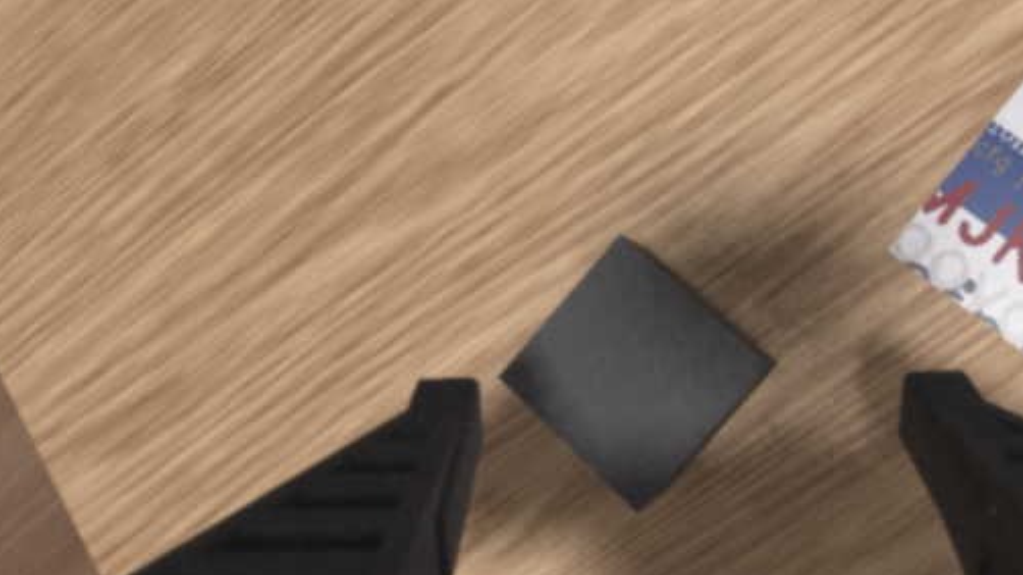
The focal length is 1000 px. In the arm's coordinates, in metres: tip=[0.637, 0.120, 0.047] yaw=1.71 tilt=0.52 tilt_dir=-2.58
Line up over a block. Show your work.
Block: pixel (636, 372)
Spot straight below the gripper: (721, 398)
Offset right in the image ≈ -0.014 m
Offset up in the image ≈ 0.004 m
Image right, in the arm's axes = (cos(yaw), sin(yaw)) = (cos(1.71), sin(1.71)) = (-0.139, 0.990)
Image up, in the arm's axes = (-sin(yaw), cos(yaw)) = (-0.990, -0.139)
Move = offset right × image right + offset up × image up = -0.014 × (-0.139, 0.990) + 0.004 × (-0.990, -0.139) = (-0.002, -0.014) m
Target = tip + move = (0.637, 0.120) + (-0.002, -0.014) = (0.635, 0.106) m
Distance to move = √((-0.002)² + (-0.014)²) = 0.014 m
Lined up to begin with (within 0.02 m)? 0.014 < 0.02, so yes
